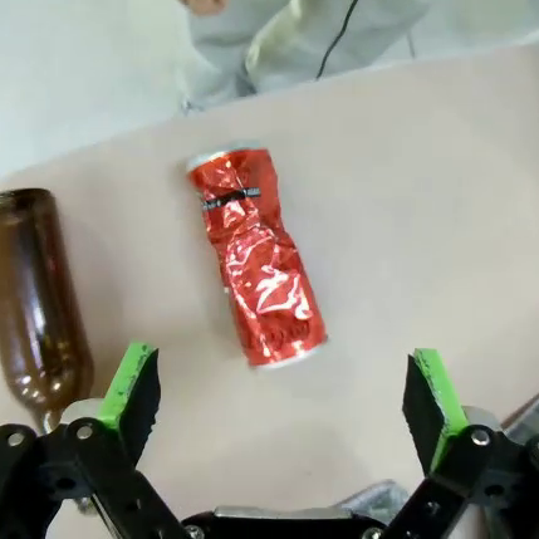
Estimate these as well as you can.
[request] Tell me the width of the red can in the real world. (Unit: mm) Reply in plain English.
[reply] Width-wise, the red can comes in at 43 mm.
[request] Actual length of the red can, please. (Unit: mm) Reply in plain English.
[reply] The real-world length of the red can comes to approximately 119 mm.
[request] Can you tell how far the red can is from the camera in mm? Reply in plain English.
[reply] Relative to the camera, the red can sits at a depth of 244 mm.
